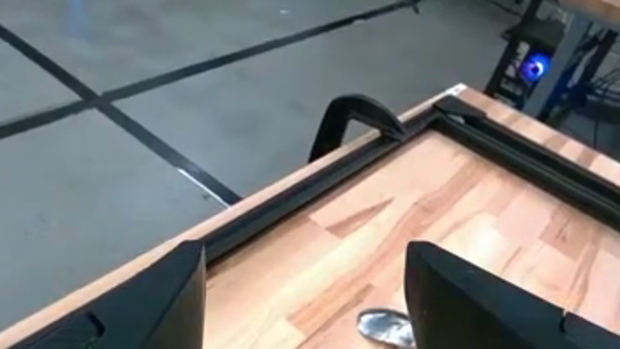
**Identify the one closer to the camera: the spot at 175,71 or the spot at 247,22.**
spot at 175,71

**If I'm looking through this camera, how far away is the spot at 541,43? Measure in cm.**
252

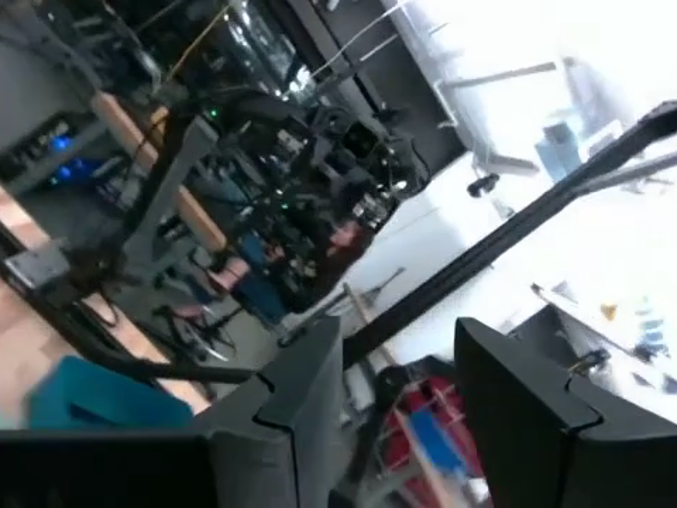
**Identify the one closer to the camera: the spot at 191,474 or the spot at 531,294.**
spot at 191,474

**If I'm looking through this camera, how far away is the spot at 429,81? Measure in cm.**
472

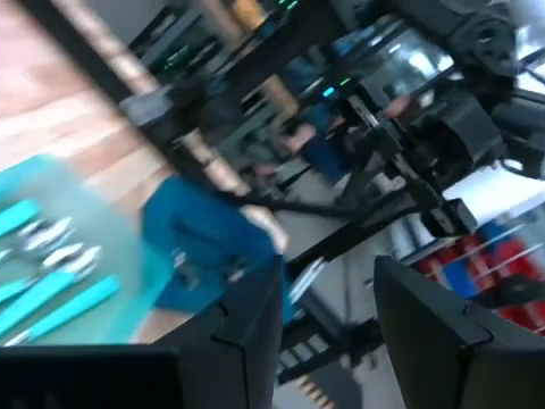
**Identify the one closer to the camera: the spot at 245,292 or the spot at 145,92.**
spot at 245,292

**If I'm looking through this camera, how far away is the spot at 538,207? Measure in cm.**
410

